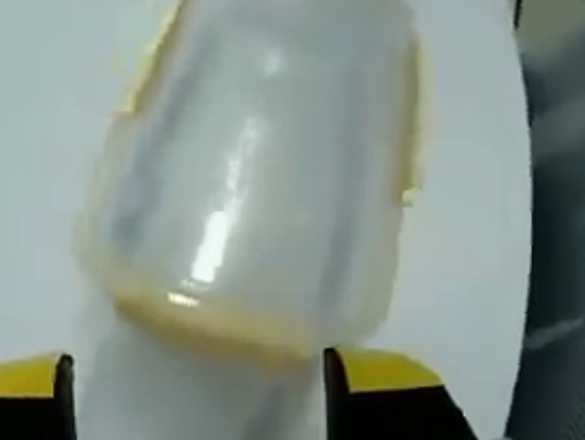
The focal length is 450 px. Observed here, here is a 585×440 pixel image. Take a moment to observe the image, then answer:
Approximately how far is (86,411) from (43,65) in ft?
0.624

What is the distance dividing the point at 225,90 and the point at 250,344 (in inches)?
5.33

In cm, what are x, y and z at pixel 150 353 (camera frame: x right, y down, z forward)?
(-6.1, 6.2, 19.3)

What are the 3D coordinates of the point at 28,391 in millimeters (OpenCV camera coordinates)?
(-53, 39, 80)

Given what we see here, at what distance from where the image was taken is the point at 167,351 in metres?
0.195

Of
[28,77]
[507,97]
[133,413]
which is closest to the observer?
[133,413]

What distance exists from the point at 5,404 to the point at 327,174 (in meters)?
0.193

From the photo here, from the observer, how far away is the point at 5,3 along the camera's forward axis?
22.6 cm

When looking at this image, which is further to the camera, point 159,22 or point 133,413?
point 159,22

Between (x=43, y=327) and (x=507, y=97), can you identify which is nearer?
(x=43, y=327)

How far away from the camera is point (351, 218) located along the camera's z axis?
0.772 ft

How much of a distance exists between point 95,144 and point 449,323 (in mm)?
210

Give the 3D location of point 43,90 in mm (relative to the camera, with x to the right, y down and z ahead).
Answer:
(-137, -69, 216)

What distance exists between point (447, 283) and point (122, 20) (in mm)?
243

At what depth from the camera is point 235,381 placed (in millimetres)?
199

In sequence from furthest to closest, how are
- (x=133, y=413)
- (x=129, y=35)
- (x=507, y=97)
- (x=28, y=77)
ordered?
(x=507, y=97) > (x=129, y=35) > (x=28, y=77) > (x=133, y=413)

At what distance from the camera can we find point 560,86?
29.0 cm

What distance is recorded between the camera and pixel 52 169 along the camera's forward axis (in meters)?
0.205

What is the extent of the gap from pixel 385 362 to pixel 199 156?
6.03 inches

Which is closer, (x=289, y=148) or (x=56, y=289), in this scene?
(x=56, y=289)

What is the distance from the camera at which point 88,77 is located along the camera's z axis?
0.737ft

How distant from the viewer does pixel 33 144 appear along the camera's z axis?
20.6 centimetres

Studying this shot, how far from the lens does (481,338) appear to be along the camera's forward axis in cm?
23.4
